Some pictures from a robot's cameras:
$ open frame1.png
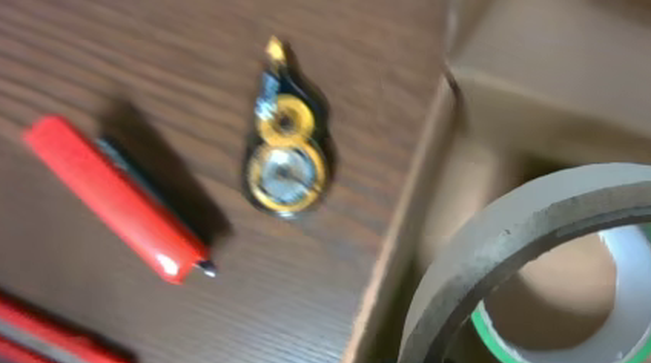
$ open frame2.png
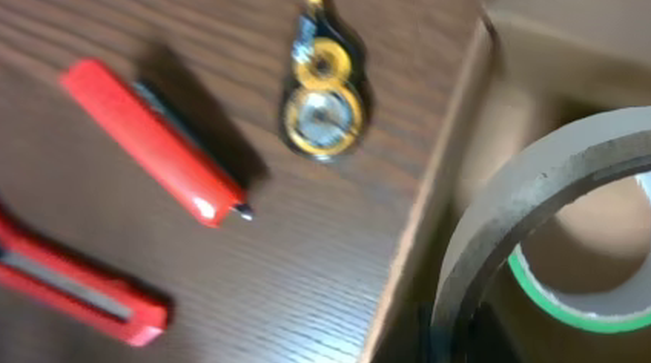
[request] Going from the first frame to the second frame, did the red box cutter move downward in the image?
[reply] no
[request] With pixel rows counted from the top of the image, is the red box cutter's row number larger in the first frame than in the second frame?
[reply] yes
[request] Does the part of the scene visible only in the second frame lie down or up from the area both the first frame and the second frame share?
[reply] down
